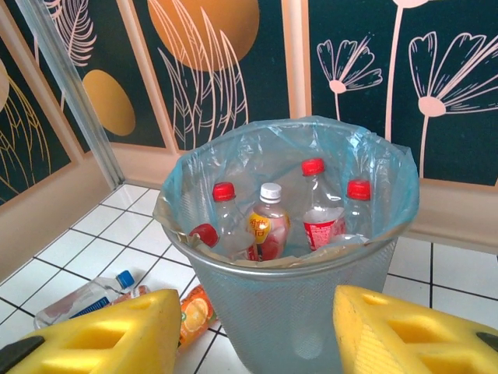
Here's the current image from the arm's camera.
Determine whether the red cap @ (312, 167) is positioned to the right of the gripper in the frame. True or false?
true
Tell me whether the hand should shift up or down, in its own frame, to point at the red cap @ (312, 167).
down
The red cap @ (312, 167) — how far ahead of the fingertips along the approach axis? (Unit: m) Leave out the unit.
0.320
